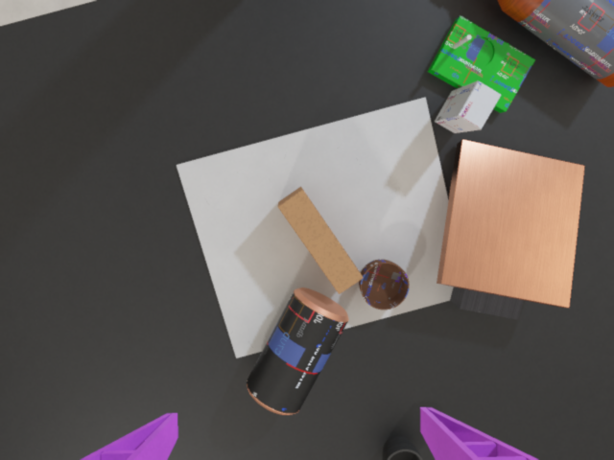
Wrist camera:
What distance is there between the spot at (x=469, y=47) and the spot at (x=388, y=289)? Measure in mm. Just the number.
274
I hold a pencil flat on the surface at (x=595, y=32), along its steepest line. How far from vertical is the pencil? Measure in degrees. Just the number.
63
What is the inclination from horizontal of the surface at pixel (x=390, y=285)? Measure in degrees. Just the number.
0
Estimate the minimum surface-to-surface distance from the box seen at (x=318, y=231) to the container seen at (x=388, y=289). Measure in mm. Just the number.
6
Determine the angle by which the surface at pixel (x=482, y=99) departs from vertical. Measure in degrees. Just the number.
90
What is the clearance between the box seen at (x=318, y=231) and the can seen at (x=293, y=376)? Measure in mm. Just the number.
19
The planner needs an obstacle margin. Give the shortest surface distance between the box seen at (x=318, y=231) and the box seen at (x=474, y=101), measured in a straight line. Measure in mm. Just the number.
160
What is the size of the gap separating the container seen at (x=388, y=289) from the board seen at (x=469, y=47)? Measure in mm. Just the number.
198
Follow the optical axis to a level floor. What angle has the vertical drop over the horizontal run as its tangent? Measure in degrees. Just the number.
81
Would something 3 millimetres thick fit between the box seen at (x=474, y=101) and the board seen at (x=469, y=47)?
Yes
